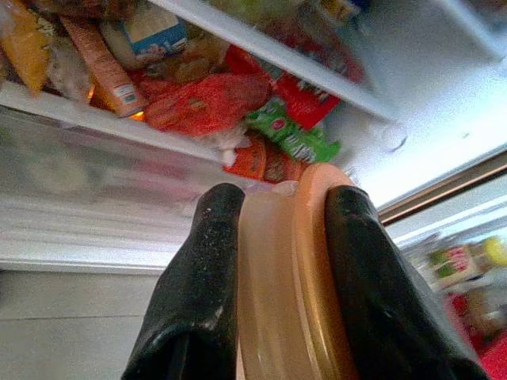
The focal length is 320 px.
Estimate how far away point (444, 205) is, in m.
0.46
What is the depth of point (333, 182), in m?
0.10
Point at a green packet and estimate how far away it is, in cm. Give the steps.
Pixel: (306, 146)
Endpoints: (259, 109), (330, 159)
Span in the image = sqrt((330 - 259)^2 + (159 - 109)^2) = 87 px
True span: about 14.8 cm
Distance from the camera = focal length * true span / span in the image = 320 * 14.8 / 87 = 54.4 cm
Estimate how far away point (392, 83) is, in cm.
53.2
